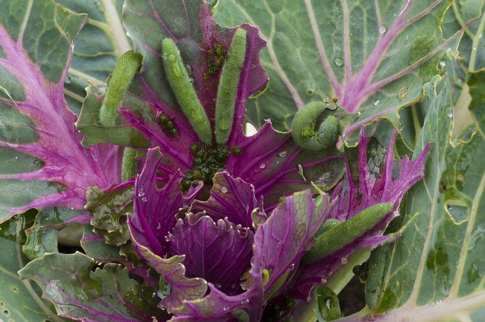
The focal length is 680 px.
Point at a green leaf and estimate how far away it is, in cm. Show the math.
Position in the image: (91, 289)
Edges: (21, 269), (165, 314)
Span in pixels = √((165 - 21)² + (314 - 269)²) = 151 px
Physical span ≈ 3.7 cm
Distance = focal length × physical span / span in pixels = 680 × 3.7 / 151 = 16.7 cm
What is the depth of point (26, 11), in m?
0.172
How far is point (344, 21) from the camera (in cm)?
18.9
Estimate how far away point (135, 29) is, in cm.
16.9
